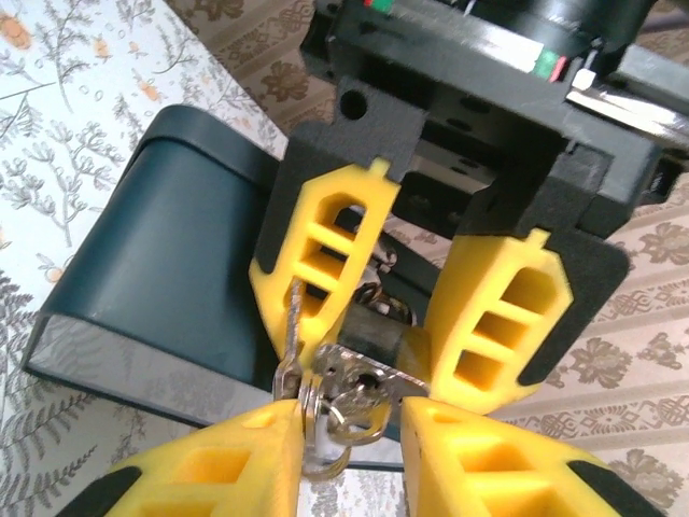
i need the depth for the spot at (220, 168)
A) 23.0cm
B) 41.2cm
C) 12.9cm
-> C)
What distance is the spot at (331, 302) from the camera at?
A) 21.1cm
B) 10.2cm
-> B)
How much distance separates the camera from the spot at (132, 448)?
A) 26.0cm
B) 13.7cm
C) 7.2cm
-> A)
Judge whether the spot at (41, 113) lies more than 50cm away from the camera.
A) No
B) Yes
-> A)
